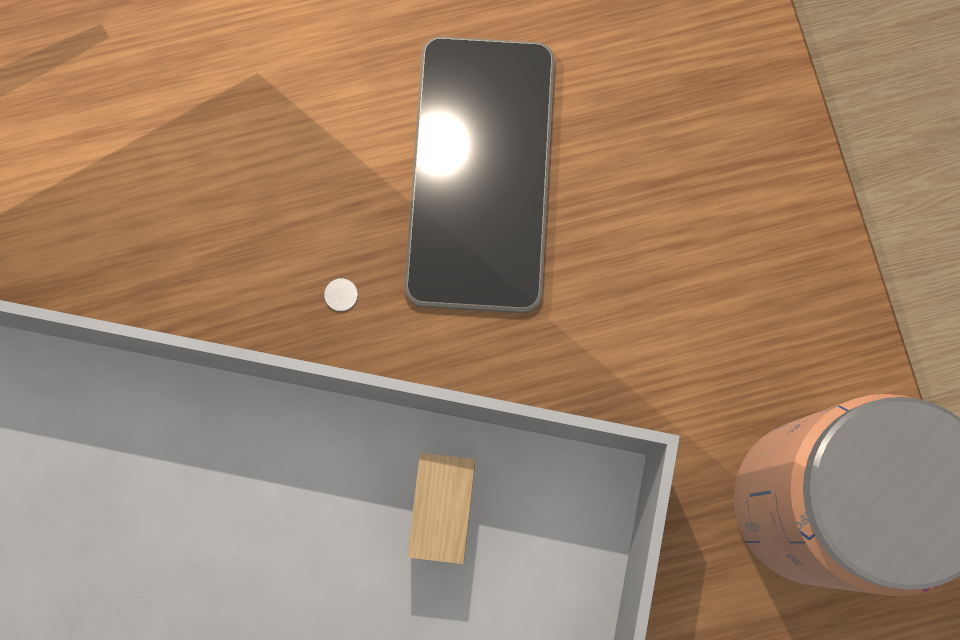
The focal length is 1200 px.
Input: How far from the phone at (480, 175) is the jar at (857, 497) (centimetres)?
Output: 27.2
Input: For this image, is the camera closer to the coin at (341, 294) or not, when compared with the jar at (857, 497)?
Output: no
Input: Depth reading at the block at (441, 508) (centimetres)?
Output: 59.7
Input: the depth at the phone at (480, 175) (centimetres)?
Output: 65.8
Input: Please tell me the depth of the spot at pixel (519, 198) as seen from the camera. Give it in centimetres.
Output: 65.6
